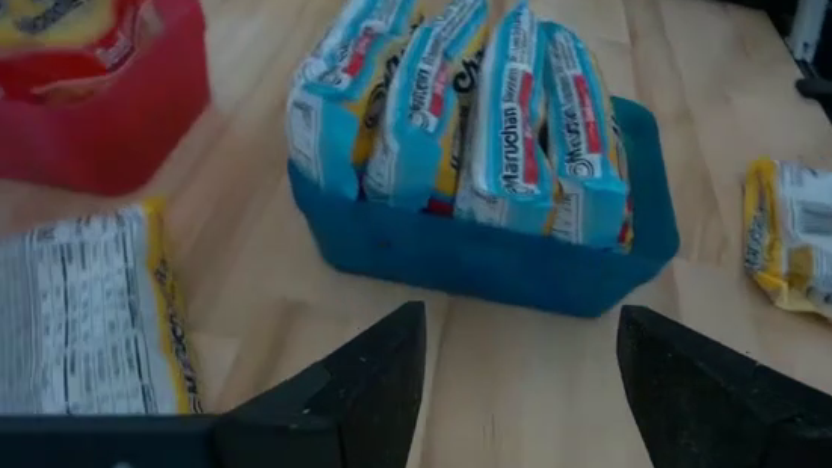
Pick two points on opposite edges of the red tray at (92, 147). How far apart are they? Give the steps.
Real span ~ 12.9 cm
Edges: (25, 180), (204, 31)
Span in the image = sqrt((204 - 25)**2 + (180 - 31)**2) = 233 px
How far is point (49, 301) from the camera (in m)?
0.195
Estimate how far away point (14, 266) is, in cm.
19.8
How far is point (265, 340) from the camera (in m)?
0.239
